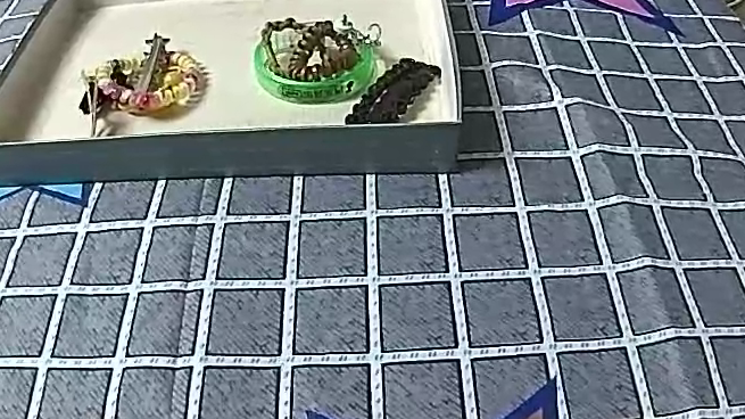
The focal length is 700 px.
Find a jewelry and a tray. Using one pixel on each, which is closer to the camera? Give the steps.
Jewelry: pixel (304, 59), depth ≈ 42.2 cm
Tray: pixel (228, 137), depth ≈ 35.7 cm
Comparison: 35.7 < 42.2
Answer: tray
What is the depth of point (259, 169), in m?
0.376
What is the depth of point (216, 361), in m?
0.304
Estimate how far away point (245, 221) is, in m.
0.359
